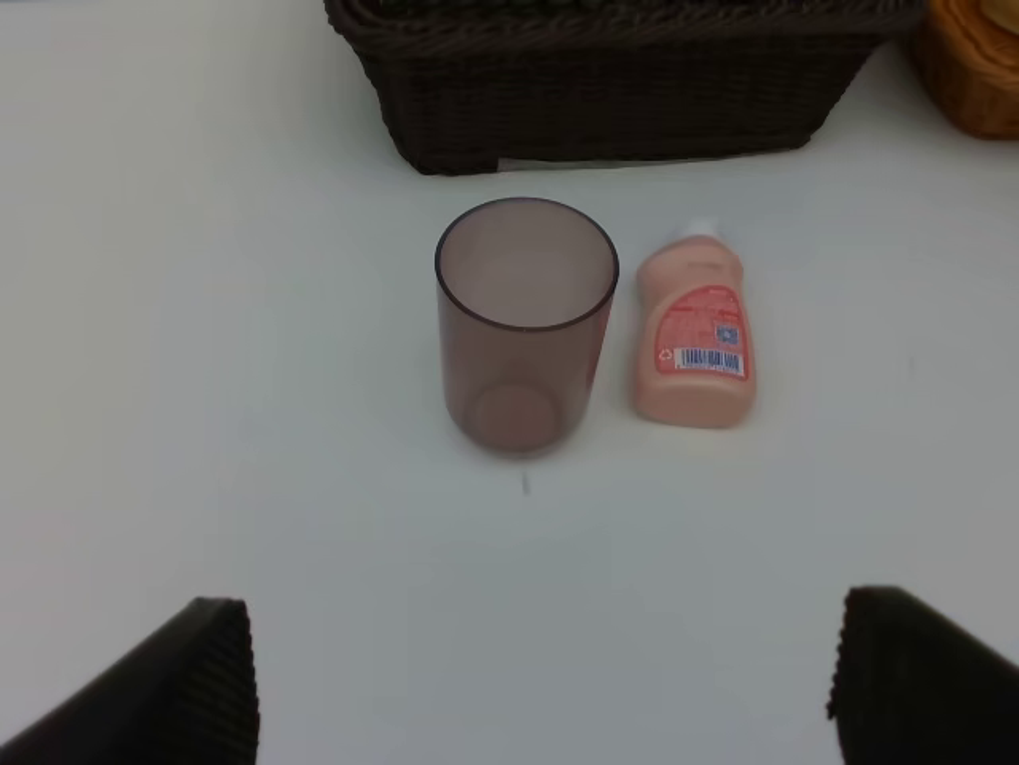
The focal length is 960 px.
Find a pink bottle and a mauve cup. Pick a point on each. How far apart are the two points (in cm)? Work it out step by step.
Pink bottle: pixel (694, 378), depth ≈ 41.4 cm
Mauve cup: pixel (526, 266), depth ≈ 37.5 cm
Offset in the image plane ≈ 8.4 cm
Depth offset = 41.4 - 37.5 = 3.9 cm
Total distance = sqrt(offset in the image plane^2 + depth offset^2) = sqrt(8.4^2 + 3.9^2) = 9.3 cm
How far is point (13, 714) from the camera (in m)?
0.34
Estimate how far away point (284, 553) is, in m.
0.39
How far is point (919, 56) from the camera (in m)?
0.59
